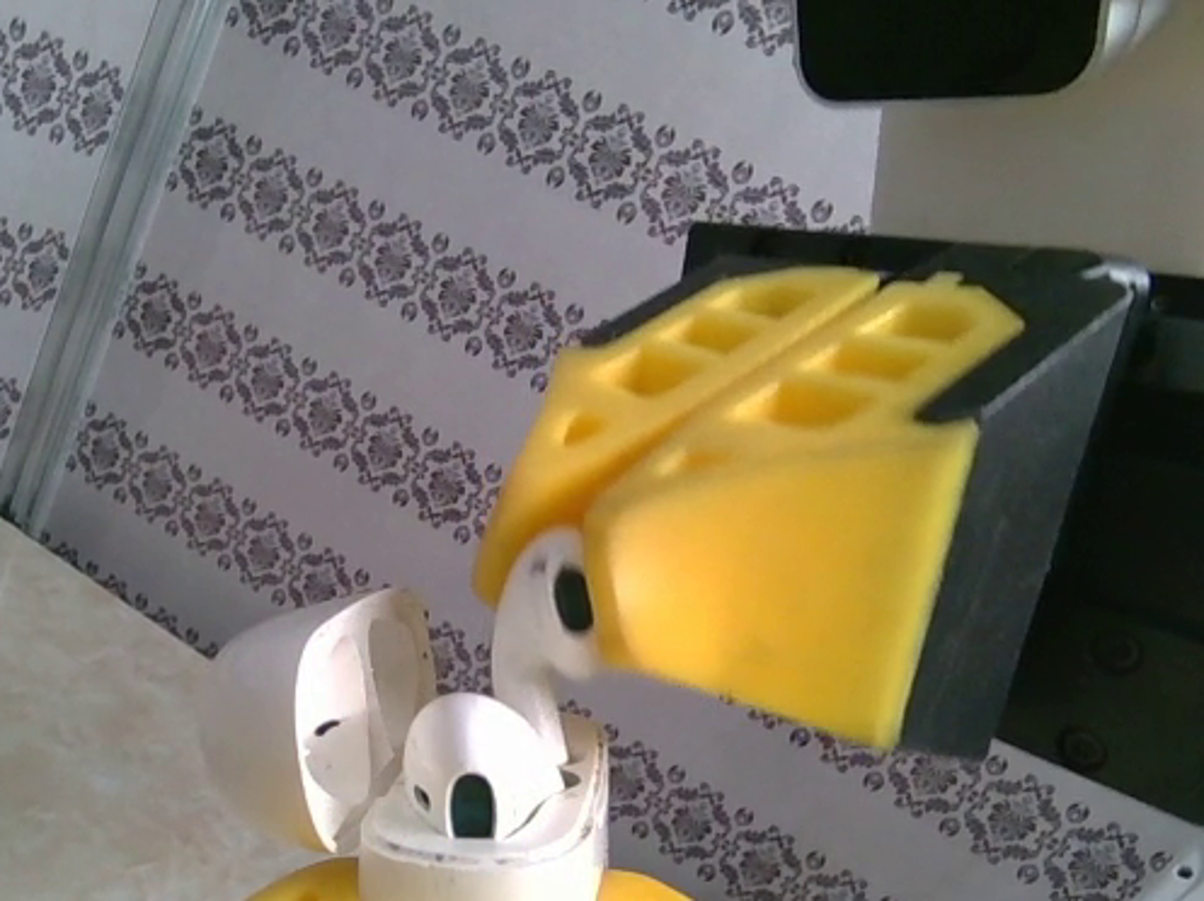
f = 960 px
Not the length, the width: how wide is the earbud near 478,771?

Approximately 13 millimeters

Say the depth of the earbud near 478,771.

Approximately 80 millimeters

